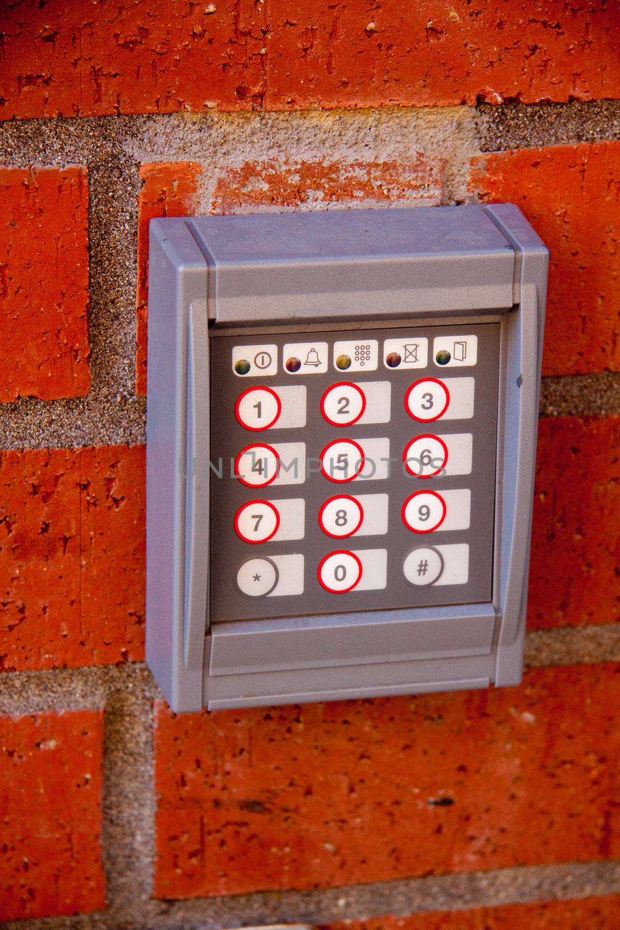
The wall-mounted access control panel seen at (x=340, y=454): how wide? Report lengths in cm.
around 10.0cm
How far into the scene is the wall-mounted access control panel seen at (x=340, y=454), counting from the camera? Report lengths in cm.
around 42.1cm
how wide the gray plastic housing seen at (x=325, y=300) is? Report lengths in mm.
around 100mm
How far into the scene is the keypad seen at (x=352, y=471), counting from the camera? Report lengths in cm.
around 42.3cm
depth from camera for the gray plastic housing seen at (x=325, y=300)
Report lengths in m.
around 0.401m
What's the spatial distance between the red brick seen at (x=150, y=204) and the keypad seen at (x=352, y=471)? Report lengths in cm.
around 9.0cm
